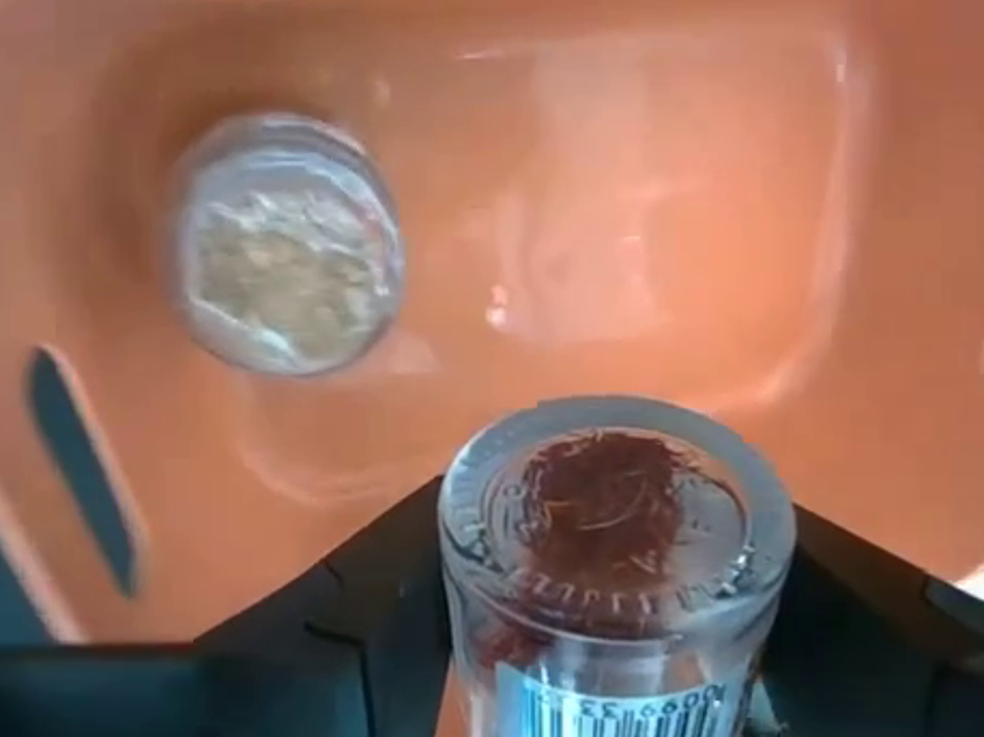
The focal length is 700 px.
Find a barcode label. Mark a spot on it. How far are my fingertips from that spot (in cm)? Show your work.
Where the fingertips would meet: at (608, 502), depth ≈ 10.9 cm
Barcode label: at (568, 729), depth ≈ 7.8 cm
Ahead = object depth - fingertip depth = 7.8 - 10.9 = -3.1 cm
Right of the fingertips ≈ -0.7 cm
Down from the fingertips ≈ 2.0 cm
Total distance = √(ahead² + right² + down²) = √((-3.1)² + (-0.7)² + 2.0²) = 3.8 cm
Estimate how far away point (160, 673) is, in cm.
3.4
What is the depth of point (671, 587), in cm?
7.3
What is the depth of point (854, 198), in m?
0.19
